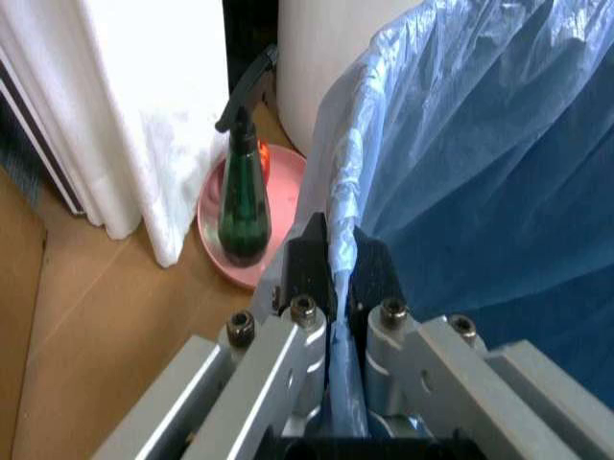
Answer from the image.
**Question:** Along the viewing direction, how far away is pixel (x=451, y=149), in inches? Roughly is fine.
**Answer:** 8 inches

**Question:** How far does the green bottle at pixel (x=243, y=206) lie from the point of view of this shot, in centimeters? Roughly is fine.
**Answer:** 41 centimeters

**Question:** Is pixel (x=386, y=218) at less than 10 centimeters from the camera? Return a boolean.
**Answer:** false

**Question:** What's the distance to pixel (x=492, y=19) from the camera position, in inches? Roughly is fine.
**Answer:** 6 inches

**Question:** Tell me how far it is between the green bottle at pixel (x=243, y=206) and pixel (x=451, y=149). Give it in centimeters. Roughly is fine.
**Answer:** 27 centimeters

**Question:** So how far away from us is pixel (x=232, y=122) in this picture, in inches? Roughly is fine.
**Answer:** 13 inches

